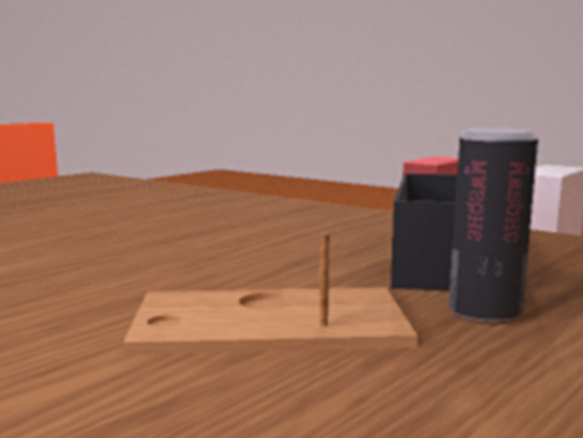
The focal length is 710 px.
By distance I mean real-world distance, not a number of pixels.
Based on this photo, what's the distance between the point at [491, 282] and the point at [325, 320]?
12.0 centimetres
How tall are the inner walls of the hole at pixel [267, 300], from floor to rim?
0.6 centimetres
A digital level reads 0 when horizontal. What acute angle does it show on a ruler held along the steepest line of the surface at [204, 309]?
0 deg
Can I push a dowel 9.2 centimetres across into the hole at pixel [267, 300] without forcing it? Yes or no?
no
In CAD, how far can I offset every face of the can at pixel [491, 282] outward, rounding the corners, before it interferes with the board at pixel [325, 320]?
3.9 centimetres
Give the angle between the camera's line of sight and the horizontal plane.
11 deg
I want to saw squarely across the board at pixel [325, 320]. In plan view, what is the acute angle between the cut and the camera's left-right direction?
87 deg
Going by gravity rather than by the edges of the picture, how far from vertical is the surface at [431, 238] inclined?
0 deg
